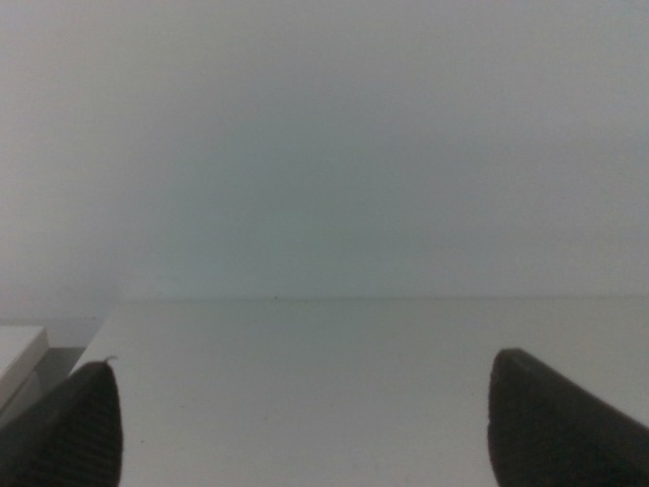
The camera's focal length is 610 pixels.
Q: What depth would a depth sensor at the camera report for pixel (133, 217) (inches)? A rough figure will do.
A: 25 inches.
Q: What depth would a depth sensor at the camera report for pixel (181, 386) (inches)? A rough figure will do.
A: 20 inches.
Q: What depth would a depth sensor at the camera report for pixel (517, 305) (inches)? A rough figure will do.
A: 26 inches.
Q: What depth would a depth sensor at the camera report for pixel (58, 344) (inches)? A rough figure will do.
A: 27 inches.
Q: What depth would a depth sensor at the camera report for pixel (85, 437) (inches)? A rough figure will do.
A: 4 inches.
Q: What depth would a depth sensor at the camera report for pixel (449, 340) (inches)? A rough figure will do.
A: 23 inches.
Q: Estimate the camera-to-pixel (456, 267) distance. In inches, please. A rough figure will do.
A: 26 inches.
